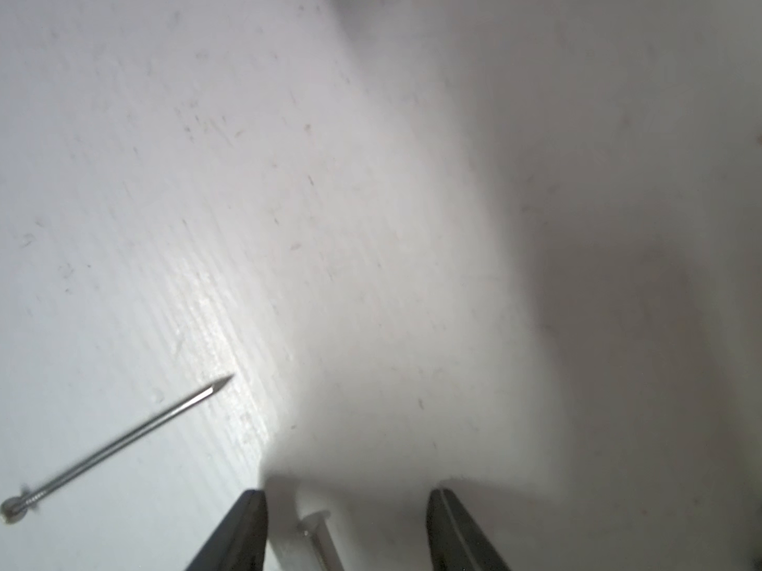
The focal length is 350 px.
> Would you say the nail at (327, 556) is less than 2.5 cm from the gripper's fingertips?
yes
